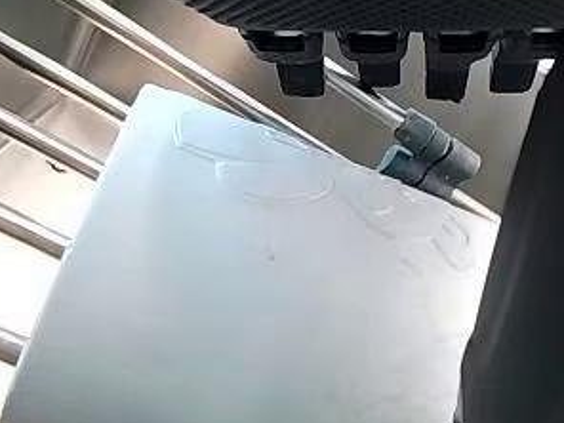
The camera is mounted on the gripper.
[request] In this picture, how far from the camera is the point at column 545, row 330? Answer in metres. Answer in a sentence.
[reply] The point at column 545, row 330 lies at roughly 0.048 m from the camera.
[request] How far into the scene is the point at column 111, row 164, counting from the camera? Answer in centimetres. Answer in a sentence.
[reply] From where the picture was taken, the point at column 111, row 164 is about 11.8 cm away.
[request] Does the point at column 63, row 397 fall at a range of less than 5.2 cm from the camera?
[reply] No
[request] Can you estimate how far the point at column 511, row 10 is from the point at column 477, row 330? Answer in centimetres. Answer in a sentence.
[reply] The real-world distance between the point at column 477, row 330 and the point at column 511, row 10 is approximately 3.7 cm.
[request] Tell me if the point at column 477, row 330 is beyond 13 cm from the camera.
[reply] No
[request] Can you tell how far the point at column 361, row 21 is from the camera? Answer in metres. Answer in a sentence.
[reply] The estimated depth of the point at column 361, row 21 from the camera is 0.073 m.
